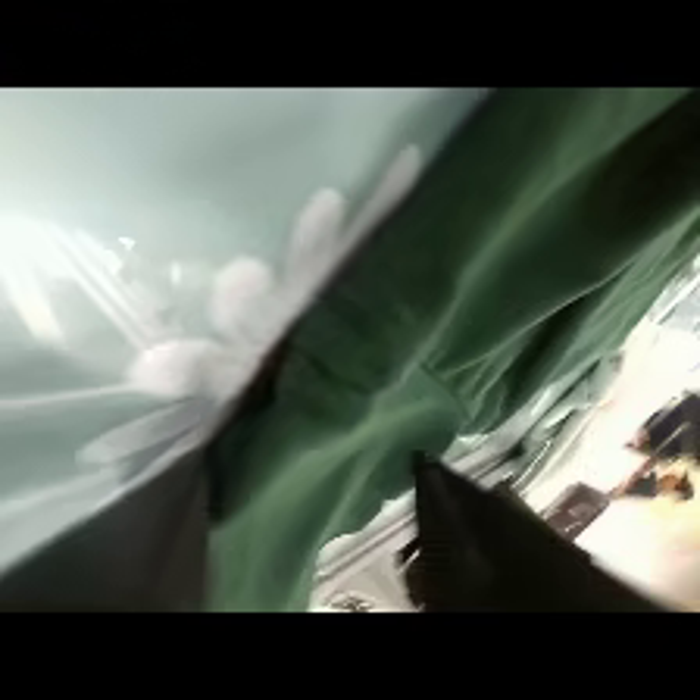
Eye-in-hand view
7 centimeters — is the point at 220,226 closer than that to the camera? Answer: no
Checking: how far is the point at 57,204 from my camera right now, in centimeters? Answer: around 9.5 centimeters
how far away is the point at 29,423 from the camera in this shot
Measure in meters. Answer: around 0.123 meters
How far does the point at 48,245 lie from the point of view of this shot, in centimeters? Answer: around 9.8 centimeters
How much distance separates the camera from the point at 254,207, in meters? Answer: around 0.126 meters
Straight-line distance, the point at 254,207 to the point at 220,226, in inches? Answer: around 0.3 inches
